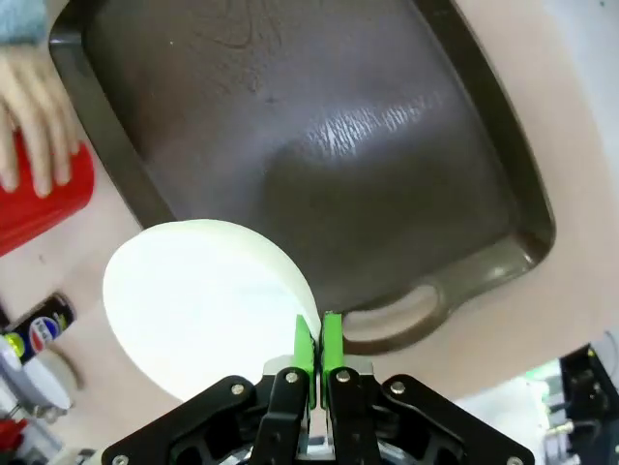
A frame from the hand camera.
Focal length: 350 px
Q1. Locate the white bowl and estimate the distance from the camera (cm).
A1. column 194, row 300, 16.3 cm

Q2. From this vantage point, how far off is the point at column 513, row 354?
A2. 27.8 cm.

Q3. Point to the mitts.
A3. No mitts in view.

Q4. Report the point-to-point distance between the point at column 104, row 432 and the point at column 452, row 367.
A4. 62.6 cm.

